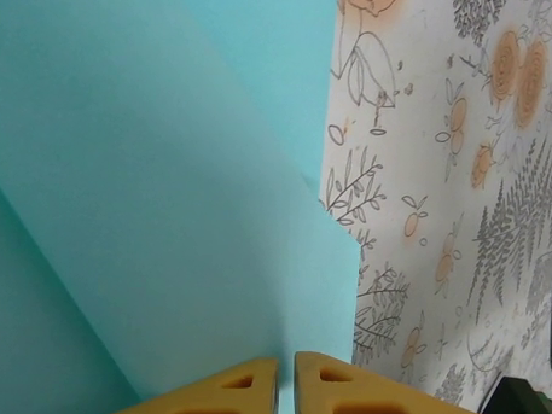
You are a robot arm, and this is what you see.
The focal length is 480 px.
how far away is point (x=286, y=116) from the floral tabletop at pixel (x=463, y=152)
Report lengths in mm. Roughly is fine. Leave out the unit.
104
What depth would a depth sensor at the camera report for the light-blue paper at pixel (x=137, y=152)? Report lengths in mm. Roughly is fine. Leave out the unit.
68
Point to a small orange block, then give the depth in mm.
not found
